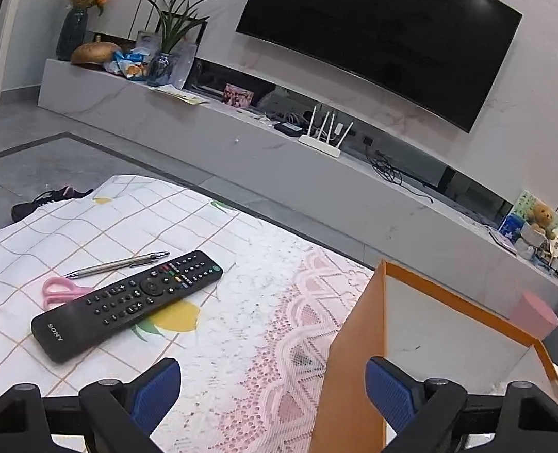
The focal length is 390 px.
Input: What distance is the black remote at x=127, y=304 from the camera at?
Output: The black remote at x=127, y=304 sits about 32.2 centimetres away.
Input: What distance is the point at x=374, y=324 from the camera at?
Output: The point at x=374, y=324 sits about 27.5 centimetres away.
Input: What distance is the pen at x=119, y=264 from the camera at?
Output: The pen at x=119, y=264 sits about 38.2 centimetres away.
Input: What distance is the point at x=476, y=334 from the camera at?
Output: The point at x=476, y=334 sits about 35.6 centimetres away.
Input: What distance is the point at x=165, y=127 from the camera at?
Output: The point at x=165, y=127 sits about 175.9 centimetres away.
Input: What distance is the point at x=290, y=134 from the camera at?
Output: The point at x=290, y=134 sits about 172.5 centimetres away.
